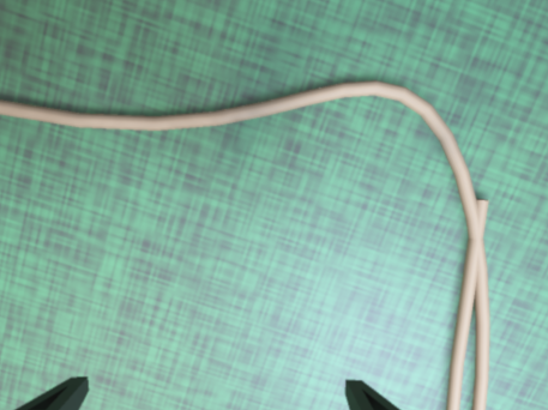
Prompt: Which way should you move, and how far in each direction, so you point directly at the surface at (108, 125), in m?
Response: Left: 0.053 metres and up: 0.074 metres.

Prompt: Is the fingertip distance to the surface at (368, 140) shorter than 0.3 metres? (Y/N)
Response: Y.

Prompt: How far do the fingertips need to slide left or right to match up with the surface at (14, 259), in m?
Response: Left: 0.105 metres.

